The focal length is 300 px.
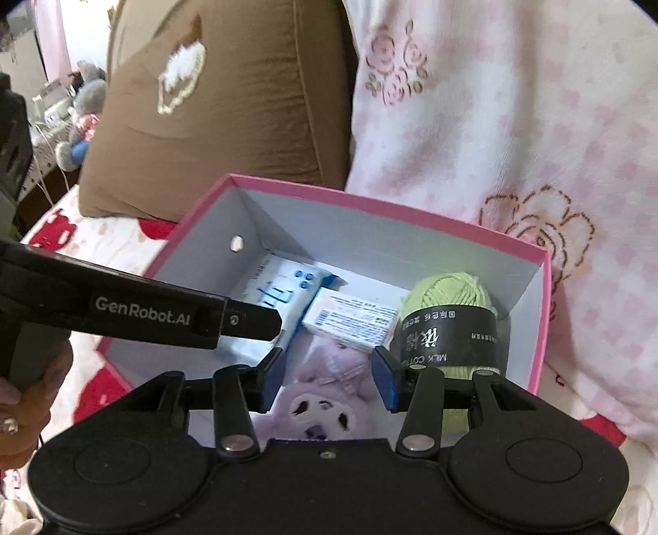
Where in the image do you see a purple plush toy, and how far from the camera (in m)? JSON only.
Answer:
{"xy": [325, 391], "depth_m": 0.219}

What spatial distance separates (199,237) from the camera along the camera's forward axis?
266 millimetres

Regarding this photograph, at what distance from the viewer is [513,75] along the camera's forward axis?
132 mm

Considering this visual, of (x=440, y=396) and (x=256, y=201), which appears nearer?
(x=440, y=396)

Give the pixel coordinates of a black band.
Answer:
[450,317]

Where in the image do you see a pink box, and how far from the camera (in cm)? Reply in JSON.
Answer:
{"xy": [370, 204], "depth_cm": 22.0}

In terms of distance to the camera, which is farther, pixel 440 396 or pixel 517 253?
pixel 517 253

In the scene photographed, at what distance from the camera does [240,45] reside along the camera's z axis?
0.228 m

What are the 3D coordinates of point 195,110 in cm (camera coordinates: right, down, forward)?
(-15.2, -20.1, 29.0)

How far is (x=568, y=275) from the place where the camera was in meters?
0.175

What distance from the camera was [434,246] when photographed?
0.222 m

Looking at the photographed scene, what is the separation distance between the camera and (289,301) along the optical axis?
28.0cm

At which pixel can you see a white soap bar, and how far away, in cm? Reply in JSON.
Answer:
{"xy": [349, 319], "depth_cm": 25.9}

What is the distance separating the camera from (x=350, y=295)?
0.991ft

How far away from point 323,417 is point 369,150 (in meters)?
0.224

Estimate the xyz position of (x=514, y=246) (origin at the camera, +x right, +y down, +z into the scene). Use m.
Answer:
(0.128, -0.026, 0.180)

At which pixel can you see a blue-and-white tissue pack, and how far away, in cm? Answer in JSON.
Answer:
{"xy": [279, 288], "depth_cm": 29.1}

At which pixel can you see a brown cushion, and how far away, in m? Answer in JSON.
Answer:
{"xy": [230, 103], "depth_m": 0.266}

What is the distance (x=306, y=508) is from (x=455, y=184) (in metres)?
0.227

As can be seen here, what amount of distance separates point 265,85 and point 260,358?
0.256m

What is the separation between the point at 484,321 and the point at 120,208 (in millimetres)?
568

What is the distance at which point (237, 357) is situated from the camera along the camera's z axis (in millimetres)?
267

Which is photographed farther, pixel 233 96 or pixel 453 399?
pixel 233 96
